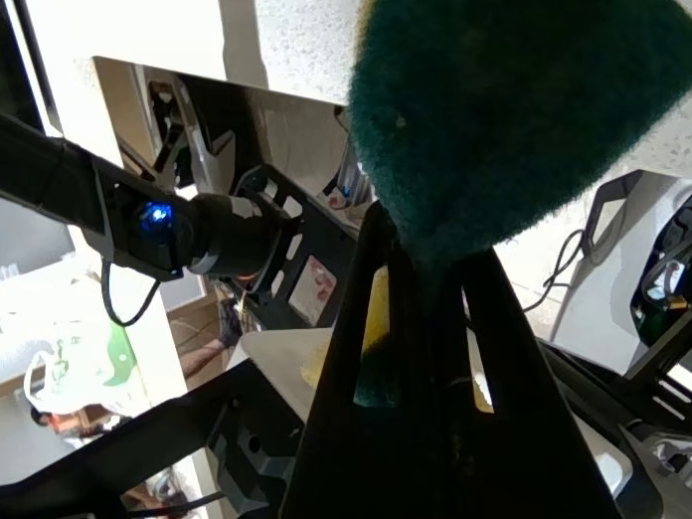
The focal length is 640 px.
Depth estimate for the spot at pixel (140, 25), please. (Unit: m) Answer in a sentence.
Seen from the camera, the spot at pixel (140, 25) lies at a depth of 0.805 meters.
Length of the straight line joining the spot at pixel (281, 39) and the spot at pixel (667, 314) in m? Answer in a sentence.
The distance separating the spot at pixel (281, 39) and the spot at pixel (667, 314) is roughly 0.834 meters.
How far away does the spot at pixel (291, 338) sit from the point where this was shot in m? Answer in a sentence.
The camera sees the spot at pixel (291, 338) at a depth of 0.379 meters.
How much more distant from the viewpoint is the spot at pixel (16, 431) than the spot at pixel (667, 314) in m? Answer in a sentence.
The distance from the camera to the spot at pixel (16, 431) exceeds that to the spot at pixel (667, 314) by 3.722 meters.
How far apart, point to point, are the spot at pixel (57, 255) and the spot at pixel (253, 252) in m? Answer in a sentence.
The Euclidean distance from the spot at pixel (57, 255) to the spot at pixel (253, 252) measures 1.356 meters.
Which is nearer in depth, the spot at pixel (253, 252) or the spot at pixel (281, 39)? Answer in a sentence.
Of the spot at pixel (253, 252) and the spot at pixel (281, 39), the lower depth value goes to the spot at pixel (281, 39).
